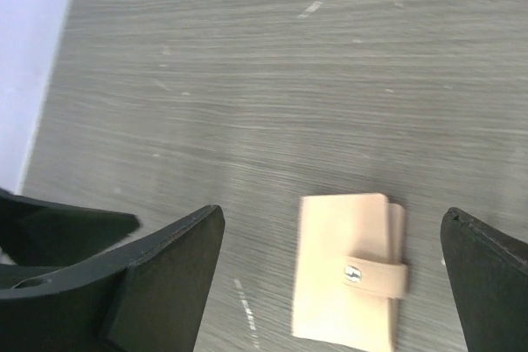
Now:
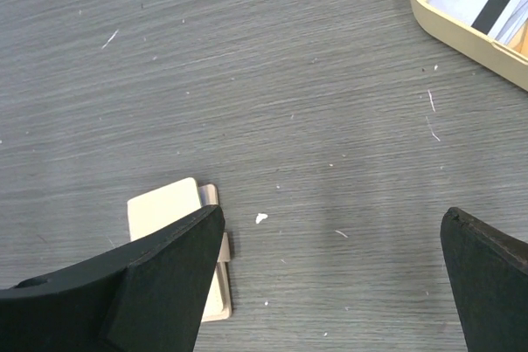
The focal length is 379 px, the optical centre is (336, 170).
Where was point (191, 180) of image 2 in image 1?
[381, 196]
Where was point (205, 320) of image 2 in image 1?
[362, 349]
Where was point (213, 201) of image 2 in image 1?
[400, 224]
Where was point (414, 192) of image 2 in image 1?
out of view
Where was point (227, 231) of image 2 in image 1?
[406, 262]
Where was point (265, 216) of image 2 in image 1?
hidden
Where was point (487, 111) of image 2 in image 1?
out of view
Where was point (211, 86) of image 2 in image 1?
[420, 89]
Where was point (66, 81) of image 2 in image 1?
[256, 46]
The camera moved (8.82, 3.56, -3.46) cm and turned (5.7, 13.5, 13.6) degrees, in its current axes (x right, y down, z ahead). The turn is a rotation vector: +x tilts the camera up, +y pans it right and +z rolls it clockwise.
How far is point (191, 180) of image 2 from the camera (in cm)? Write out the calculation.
In image 1: (381, 196)
Lens distortion: small
With the camera's turn undone = (381, 196) rotated by (-5.7, -13.5, -13.6) degrees = (301, 233)
Shift in x = 301 - 191 = 110 px
Pixels from centre = 301 - 336 = -35 px
Depth = (focal length * move right - pixels from centre * move ahead) / shift = (379 * 8.82 - (-35) * (-3.46)) / 110 = (3342.78 - 121.1) / 110 = 3221.68 / 110 = 29.3 cm
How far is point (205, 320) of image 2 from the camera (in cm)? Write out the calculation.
In image 1: (362, 349)
Lens distortion: small
With the camera's turn undone = (362, 349) rotated by (-5.7, -13.5, -13.6) degrees = (320, 396)
Shift in x = 320 - 205 = 115 px
Pixels from centre = 320 - 336 = -16 px
Depth = (focal length * move right - pixels from centre * move ahead) / shift = (379 * 8.82 - (-16) * (-3.46)) / 115 = (3342.78 - 55.36) / 115 = 3287.42 / 115 = 28.6 cm
